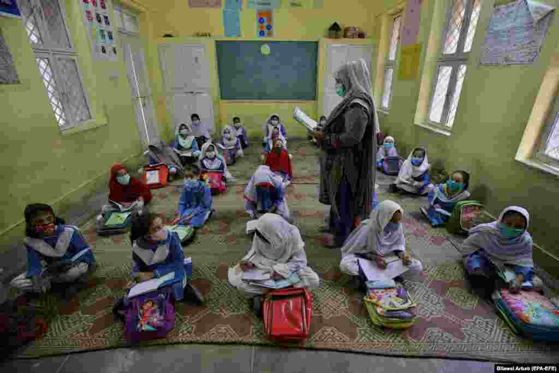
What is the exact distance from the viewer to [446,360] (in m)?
1.98

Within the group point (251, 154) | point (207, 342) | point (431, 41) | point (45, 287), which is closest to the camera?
point (207, 342)

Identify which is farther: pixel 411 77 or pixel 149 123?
pixel 149 123

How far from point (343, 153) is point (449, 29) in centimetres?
384

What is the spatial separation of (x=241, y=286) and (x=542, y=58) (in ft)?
12.5

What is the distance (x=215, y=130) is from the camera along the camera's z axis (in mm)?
8133

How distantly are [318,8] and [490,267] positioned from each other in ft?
23.3

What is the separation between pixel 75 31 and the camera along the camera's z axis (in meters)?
4.47

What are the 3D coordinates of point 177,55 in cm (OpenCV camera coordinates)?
(-273, -351, 730)

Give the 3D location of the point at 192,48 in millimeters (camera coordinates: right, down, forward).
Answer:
(-2306, -3666, 7258)

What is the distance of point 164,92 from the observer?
7688 mm

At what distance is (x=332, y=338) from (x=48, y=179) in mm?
4062

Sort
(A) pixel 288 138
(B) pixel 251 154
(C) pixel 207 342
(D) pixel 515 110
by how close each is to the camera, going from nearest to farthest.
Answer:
(C) pixel 207 342 < (D) pixel 515 110 < (B) pixel 251 154 < (A) pixel 288 138

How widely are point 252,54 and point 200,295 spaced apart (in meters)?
6.84

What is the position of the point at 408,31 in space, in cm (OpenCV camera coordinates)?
(263, -316, 558)

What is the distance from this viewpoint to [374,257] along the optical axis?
258 centimetres

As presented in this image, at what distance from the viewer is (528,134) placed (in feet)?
9.98

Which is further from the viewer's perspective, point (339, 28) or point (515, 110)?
point (339, 28)

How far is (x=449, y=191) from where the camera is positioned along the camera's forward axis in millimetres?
3676

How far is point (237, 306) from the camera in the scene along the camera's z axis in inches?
96.3

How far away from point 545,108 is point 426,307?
2532 millimetres

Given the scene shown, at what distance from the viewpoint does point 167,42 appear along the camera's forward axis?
23.6 ft

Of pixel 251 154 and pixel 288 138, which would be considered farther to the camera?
pixel 288 138
